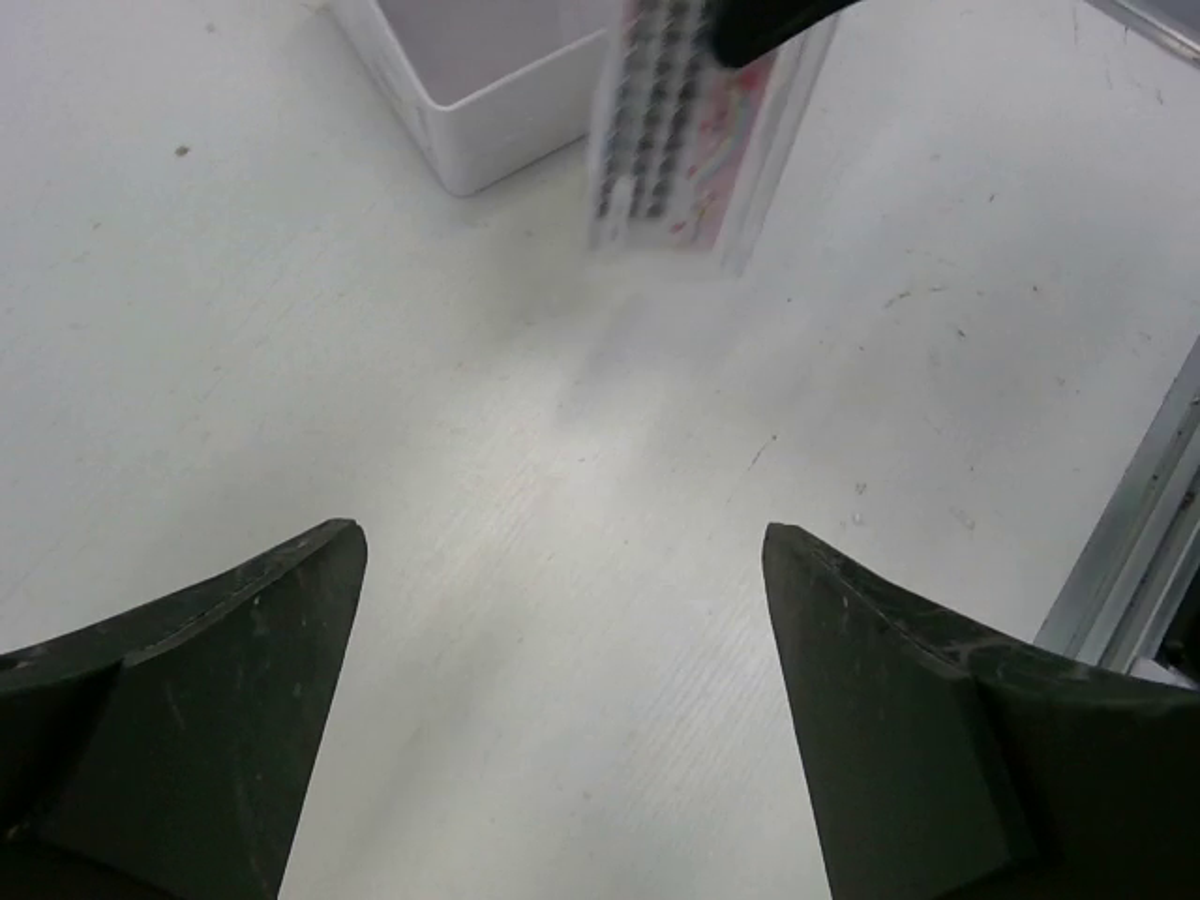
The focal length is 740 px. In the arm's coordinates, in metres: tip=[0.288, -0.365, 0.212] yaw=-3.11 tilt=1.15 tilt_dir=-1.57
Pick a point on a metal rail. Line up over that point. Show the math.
Metal rail: pixel (1125, 544)
Spot straight below the gripper: (543, 605)
Error right in the picture ~ 0.284 m
Error up in the picture ~ 0.032 m
Picture right, in the arm's axes = (cos(yaw), sin(yaw)) = (cos(-3.11), sin(-3.11)) = (-1.000, -0.032)
Picture up, in the arm's axes = (-sin(yaw), cos(yaw)) = (0.032, -1.000)
Move = error right * picture right + error up * picture up = 0.284 * (-1.000, -0.032) + 0.032 * (0.032, -1.000) = (-0.283, -0.041) m
Target = tip + move = (0.288, -0.365) + (-0.283, -0.041) = (0.005, -0.406) m
Length of the move = sqrt((-0.283)**2 + (-0.041)**2) = 0.286 m
Lined up already (within 0.02 m)? 0.286 >= 0.02, so no
